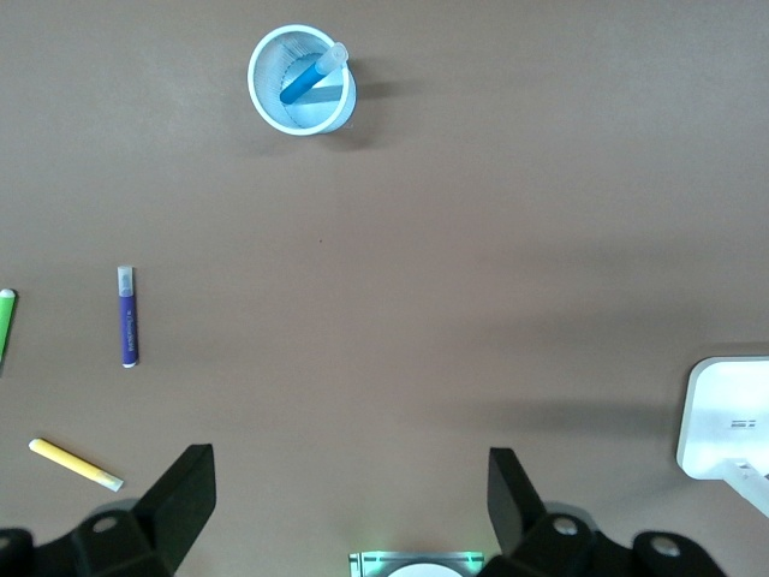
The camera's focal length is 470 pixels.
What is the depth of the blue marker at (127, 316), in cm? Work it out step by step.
True size ≈ 13.1 cm
Opposite edges: (124, 265), (131, 366)
Apparent size = √((131 - 124)² + (366 - 265)²) = 101 px
Distance from the camera = focal length × true size / apparent size = 470 × 13.1 / 101 = 61.0 cm
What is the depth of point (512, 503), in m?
0.118
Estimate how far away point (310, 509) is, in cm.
65.4
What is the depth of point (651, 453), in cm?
60.5
